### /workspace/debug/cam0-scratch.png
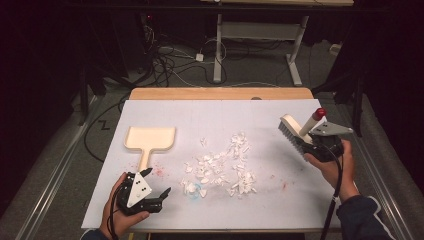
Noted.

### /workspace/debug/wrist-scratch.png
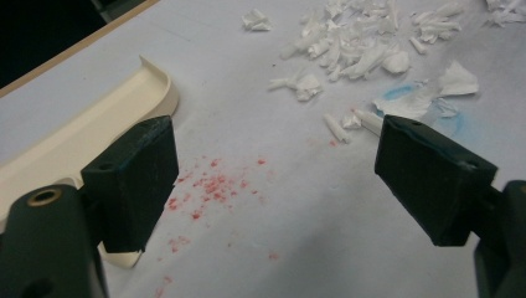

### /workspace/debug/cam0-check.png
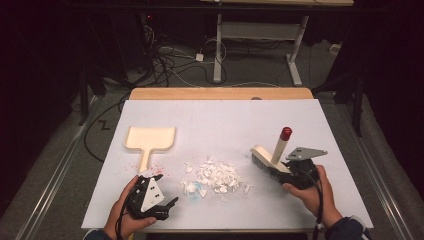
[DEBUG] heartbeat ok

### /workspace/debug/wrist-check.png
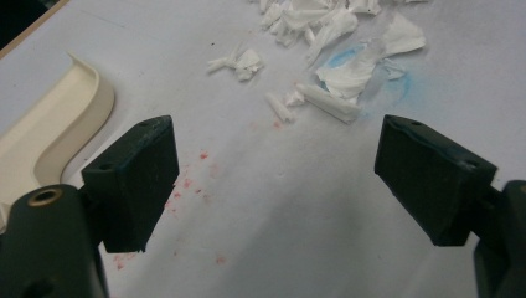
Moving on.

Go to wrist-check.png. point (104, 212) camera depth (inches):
2.7
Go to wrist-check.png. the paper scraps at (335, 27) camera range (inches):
6.7
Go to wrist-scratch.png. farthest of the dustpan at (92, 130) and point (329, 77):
dustpan at (92, 130)
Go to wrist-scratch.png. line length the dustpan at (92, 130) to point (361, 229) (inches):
9.1
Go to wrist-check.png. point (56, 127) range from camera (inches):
8.3
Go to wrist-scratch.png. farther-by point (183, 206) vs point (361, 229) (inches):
1.4
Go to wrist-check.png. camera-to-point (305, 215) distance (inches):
4.8
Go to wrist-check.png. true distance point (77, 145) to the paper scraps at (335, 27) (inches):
7.5
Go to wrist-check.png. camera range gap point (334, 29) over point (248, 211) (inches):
1.6
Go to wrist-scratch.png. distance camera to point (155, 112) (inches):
8.0
